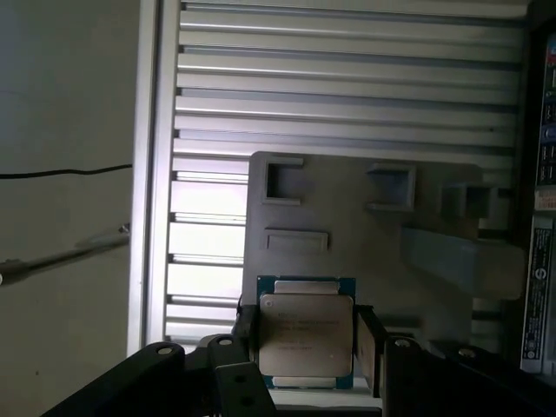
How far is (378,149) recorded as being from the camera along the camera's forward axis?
12.72 inches

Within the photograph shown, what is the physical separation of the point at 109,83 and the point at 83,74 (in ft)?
0.307

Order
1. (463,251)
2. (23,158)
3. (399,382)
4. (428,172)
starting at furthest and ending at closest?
(23,158)
(428,172)
(463,251)
(399,382)

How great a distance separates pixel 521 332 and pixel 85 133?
1.269m

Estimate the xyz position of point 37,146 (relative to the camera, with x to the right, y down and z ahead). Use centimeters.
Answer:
(-81.6, -22.4, 114.9)

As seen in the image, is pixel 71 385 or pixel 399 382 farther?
pixel 71 385

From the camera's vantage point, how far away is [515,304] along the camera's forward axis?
12.30 inches

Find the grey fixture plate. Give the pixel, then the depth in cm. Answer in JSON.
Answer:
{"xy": [347, 226], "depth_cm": 31.8}

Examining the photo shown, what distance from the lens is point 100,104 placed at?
3.760ft

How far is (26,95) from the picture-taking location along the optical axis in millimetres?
1145

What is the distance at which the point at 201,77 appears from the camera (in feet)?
1.057

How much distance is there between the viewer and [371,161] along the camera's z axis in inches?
12.49

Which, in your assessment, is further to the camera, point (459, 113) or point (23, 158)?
point (23, 158)

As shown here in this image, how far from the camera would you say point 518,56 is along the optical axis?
0.318 meters

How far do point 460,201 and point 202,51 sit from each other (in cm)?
26.7

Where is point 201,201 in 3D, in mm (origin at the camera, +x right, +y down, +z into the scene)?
(-74, -11, 326)

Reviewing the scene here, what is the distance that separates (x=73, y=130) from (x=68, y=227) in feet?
1.072

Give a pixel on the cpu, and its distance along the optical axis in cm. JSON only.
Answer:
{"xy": [306, 334], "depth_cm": 15.5}

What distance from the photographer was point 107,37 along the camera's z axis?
3.728 ft
